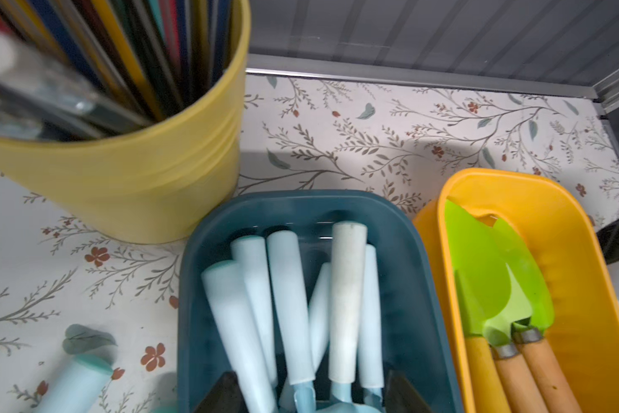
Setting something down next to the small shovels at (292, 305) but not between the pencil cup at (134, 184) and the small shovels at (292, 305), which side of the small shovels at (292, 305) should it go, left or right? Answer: right
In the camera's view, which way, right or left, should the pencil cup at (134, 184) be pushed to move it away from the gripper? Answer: left
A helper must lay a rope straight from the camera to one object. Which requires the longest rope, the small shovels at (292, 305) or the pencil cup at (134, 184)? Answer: the small shovels
